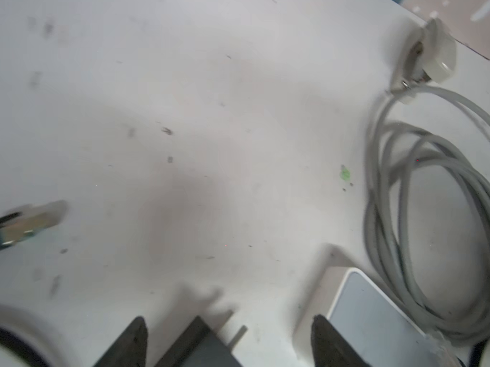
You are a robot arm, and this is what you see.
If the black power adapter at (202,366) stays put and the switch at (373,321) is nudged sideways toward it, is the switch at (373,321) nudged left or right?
Left.
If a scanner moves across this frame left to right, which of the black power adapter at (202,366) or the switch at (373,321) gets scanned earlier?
The black power adapter.
